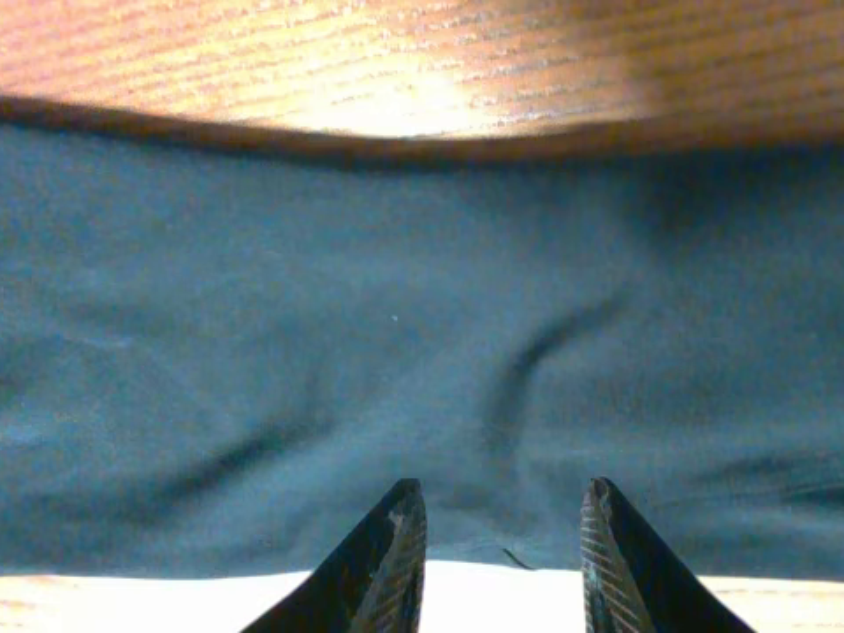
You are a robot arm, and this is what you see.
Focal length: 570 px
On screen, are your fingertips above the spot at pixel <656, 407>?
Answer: no
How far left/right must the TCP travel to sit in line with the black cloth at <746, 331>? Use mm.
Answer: right 63 mm
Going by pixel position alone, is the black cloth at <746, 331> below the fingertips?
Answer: no
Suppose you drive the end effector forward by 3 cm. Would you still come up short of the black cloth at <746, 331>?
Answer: yes
